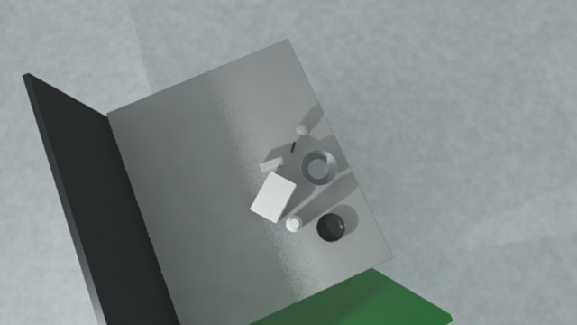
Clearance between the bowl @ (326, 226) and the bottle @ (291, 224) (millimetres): 53
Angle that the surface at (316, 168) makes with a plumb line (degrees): 90
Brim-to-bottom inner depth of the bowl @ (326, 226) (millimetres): 24
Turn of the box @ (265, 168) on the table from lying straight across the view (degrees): 19
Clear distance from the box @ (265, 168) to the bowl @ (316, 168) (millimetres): 60
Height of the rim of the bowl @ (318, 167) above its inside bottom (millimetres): 36
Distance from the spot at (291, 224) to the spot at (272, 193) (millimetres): 142
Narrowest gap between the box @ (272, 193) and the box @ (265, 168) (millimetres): 17
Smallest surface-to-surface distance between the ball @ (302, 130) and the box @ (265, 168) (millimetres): 110
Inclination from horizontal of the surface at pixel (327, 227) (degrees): 0
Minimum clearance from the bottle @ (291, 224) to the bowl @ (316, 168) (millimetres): 128
